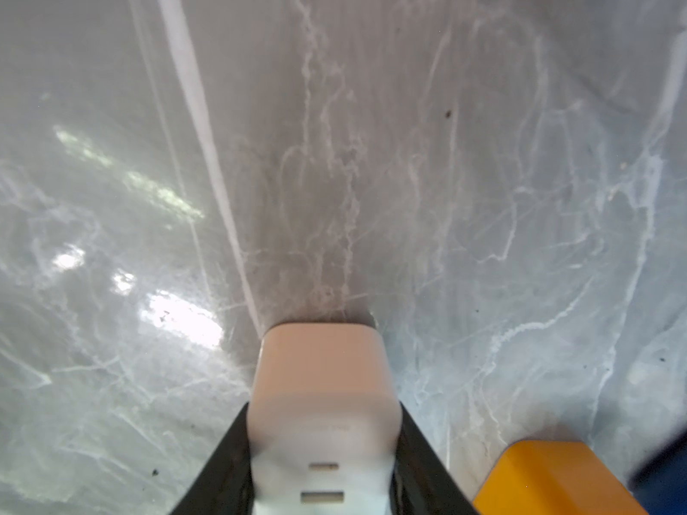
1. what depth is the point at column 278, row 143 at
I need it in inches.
2.8
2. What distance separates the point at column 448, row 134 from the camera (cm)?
7.9
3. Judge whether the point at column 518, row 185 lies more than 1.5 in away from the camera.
yes
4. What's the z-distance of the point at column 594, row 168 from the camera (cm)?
9.2
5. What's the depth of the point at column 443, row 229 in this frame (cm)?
9.0
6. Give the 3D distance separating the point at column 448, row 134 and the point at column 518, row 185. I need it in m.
0.028
